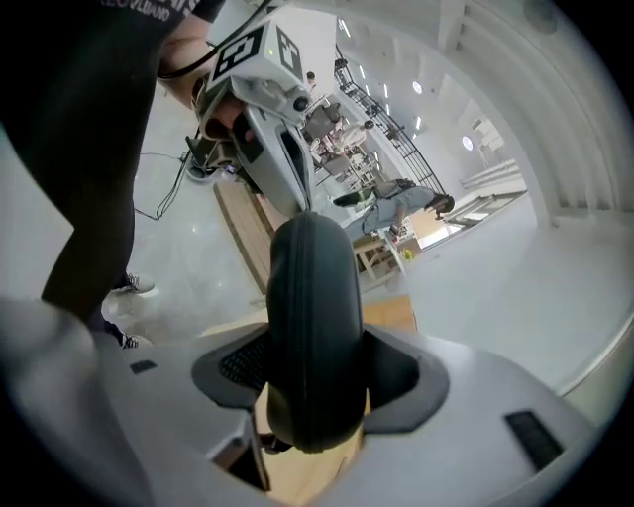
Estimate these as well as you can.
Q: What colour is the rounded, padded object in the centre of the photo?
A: Black or very dark grey
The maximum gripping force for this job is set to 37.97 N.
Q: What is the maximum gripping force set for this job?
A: 37.97 N
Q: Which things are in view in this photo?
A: The photo shows a dark padded object held at the front, a hand-held device with a black-and-white marker, several people, wooden boards, a cable and a railing.
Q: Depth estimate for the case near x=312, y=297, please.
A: Approx. 8.8 centimetres
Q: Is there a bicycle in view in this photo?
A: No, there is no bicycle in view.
